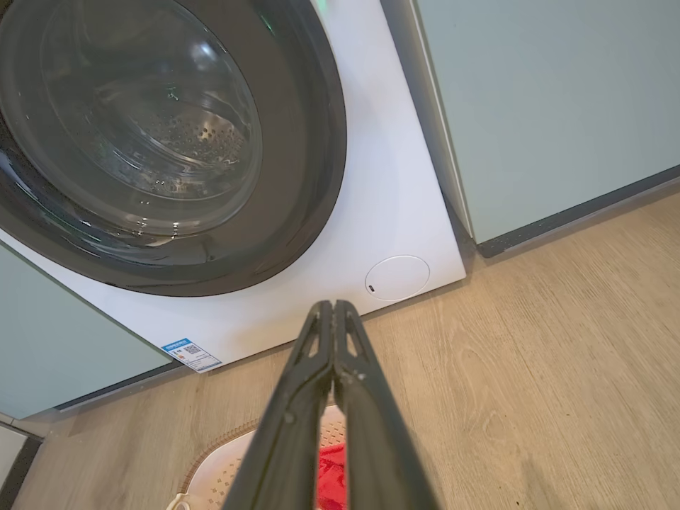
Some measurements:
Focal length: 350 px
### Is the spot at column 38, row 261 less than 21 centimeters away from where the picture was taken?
no

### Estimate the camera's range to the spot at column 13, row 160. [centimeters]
40.4 centimeters

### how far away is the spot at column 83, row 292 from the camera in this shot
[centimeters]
57.0 centimeters

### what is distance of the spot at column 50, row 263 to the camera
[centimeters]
52.6 centimeters

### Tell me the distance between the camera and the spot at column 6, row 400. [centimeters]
80.2 centimeters

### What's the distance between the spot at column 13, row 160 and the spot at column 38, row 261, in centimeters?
18.8 centimeters

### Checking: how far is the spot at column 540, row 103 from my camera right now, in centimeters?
45.4 centimeters

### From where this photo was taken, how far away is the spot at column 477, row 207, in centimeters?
55.2 centimeters

